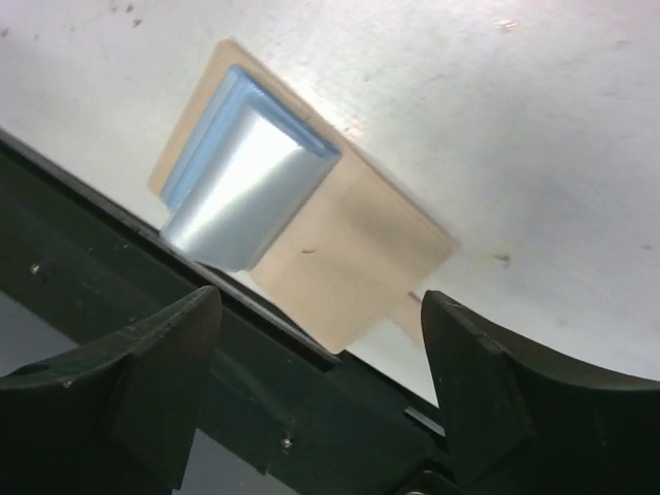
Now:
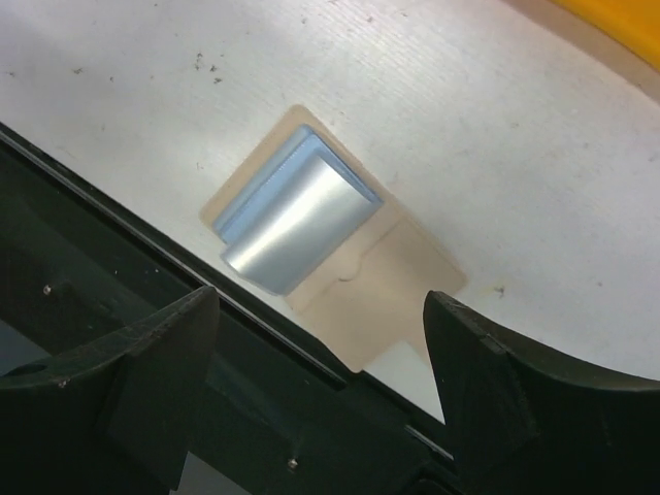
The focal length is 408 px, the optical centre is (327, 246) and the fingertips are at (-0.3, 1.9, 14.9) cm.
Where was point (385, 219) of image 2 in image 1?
[346, 175]
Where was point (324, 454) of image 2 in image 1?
[318, 436]
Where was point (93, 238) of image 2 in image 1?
[62, 216]
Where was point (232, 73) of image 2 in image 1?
[150, 11]
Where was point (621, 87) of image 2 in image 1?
out of view
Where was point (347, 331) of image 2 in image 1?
[321, 309]
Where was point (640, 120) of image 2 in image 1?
out of view
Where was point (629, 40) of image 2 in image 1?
out of view
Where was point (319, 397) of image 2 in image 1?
[304, 378]
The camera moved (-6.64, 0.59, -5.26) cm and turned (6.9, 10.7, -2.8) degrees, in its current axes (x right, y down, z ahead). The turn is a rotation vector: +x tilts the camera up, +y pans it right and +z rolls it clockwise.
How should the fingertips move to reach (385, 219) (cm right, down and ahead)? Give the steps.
In image 1: (346, 175)
Lens distortion: small
With the camera's turn undone = (346, 175) rotated by (-6.9, -10.7, 2.8) degrees = (272, 224)
Shift in x = 272 - 385 = -113 px
Pixels from centre = 272 - 327 = -55 px
Depth = (focal length × move right - pixels from centre × move ahead) / shift = (408 × (-6.64) - (-55) × (-5.26)) / (-113) = (-2709.12 - 289.3) / (-113) = -2998.42 / (-113) = 26.5 cm
Right of the camera = (x - centre x) × depth / focal length = (385 - 327) × 26.5 / 408 = 3.8 cm
Down from the camera = (y - centre y) × depth / focal length = (219 - 246) × 26.5 / 408 = -1.8 cm
Offset = (right, down, depth) - fingertips = (3.8, -1.8, 26.5) - (-0.3, 1.9, 14.9) = (4.1, -3.7, 11.6) cm
Between the fingers? no
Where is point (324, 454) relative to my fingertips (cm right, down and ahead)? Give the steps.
In image 1: (318, 436)
Lens distortion: small
With the camera's turn undone = (318, 436) rotated by (-6.9, -10.7, 2.8) degrees = (226, 503)
Shift in x = 226 - 324 = -98 px
Pixels from centre = 226 - 327 = -101 px
Depth = (focal length × move right - pixels from centre × move ahead) / shift = (408 × (-6.64) - (-101) × (-5.26)) / (-98) = (-2709.12 - 531.26) / (-98) = -3240.38 / (-98) = 33.1 cm
Right of the camera ≈ -0.3 cm
Down from the camera ≈ 17.1 cm
Offset = (right, down, depth) - fingertips = (-0.3, 17.1, 33.1) - (-0.3, 1.9, 14.9) = (0.0, 15.2, 18.2) cm
Between the fingers? no
